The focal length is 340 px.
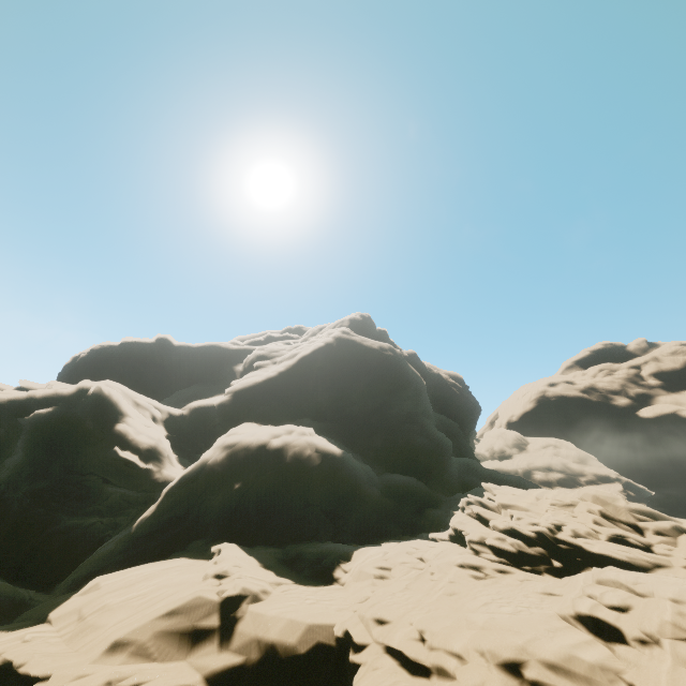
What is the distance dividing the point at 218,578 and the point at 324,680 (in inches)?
212

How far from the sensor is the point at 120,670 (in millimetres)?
9320

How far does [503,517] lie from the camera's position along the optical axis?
16719 mm

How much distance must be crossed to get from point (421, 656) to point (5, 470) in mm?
25487

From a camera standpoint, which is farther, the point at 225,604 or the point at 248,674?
the point at 225,604

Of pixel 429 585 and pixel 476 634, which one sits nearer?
pixel 476 634

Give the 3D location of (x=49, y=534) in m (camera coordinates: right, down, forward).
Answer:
(-17.77, 11.60, 20.80)

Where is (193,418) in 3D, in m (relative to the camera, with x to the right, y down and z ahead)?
(-13.56, 6.85, 31.11)

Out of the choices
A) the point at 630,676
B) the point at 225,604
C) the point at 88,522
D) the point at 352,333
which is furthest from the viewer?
the point at 352,333

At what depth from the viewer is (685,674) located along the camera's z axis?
6.92 metres

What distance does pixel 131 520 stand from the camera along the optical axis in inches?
816

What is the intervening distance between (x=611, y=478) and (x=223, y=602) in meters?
78.5

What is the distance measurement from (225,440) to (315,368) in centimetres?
1587

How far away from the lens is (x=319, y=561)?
16125 mm

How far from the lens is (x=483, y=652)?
767cm

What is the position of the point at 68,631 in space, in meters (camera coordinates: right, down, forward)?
(-9.18, 9.65, 11.45)

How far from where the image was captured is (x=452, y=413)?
55.2 metres

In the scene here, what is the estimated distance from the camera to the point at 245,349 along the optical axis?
4859 cm

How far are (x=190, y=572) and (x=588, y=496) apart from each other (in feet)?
59.0

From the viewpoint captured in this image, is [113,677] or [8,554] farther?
[8,554]

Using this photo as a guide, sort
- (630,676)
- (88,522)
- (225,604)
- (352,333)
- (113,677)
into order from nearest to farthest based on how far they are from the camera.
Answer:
(630,676) < (113,677) < (225,604) < (88,522) < (352,333)

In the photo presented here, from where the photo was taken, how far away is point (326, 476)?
21.7 metres

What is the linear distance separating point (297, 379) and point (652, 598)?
30117mm
